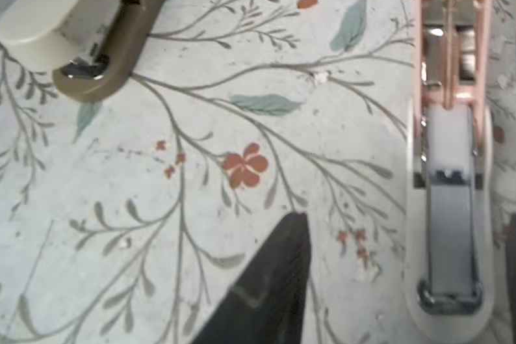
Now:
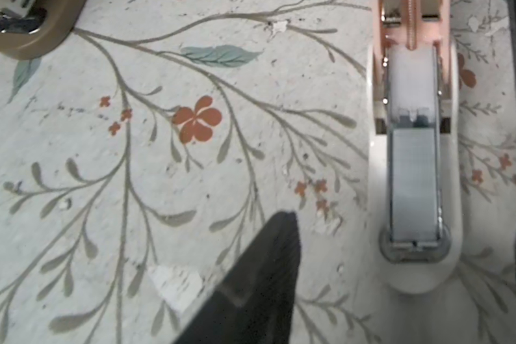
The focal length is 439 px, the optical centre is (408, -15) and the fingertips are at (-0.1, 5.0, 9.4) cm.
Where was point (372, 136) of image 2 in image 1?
[410, 189]
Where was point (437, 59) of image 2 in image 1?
[472, 120]
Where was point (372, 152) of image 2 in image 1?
[410, 205]
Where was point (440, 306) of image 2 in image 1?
out of view
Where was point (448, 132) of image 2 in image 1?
[481, 189]
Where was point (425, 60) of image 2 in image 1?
[461, 119]
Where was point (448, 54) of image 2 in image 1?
[482, 116]
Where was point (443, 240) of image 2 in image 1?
[478, 295]
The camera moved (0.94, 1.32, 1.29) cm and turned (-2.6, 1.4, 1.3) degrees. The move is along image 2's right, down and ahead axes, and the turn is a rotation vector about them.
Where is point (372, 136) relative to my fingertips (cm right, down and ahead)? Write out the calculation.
In image 1: (410, 189)
Lens distortion: small
With the camera's turn undone = (410, 189) rotated by (2.6, -1.4, -1.3) degrees = (404, 165)
Disparity in x = 404 − 372 = 32 px
Pixels from centre = 404 − 408 = -4 px
Depth = (focal length × move right − pixels from centre × move ahead) ÷ disparity = (439 × 0.94 − (-4) × 1.29) ÷ 32 = (412.66 − (-5.16)) ÷ 32 = 417.82 ÷ 32 = 13.1 cm
Right of the camera ≈ -1.1 cm
Down from the camera ≈ 4.2 cm
From the fingertips = (right, down, depth) − fingertips = (-1.1, 4.2, 13.1) − (-0.1, 5.0, 9.4) = (-1.0, -0.8, 3.7) cm
Between the fingers? no
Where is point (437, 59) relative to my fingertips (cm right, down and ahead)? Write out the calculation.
In image 1: (472, 120)
Lens distortion: small, but non-square pixels can throw off triangulation
Depth ≈ 13.4 cm
Right of the camera ≈ 0.9 cm
Down from the camera ≈ 2.1 cm
From the fingertips = (right, down, depth) − fingertips = (0.9, 2.1, 13.4) − (-0.1, 5.0, 9.4) = (1.0, -2.9, 4.0) cm
Between the fingers? no
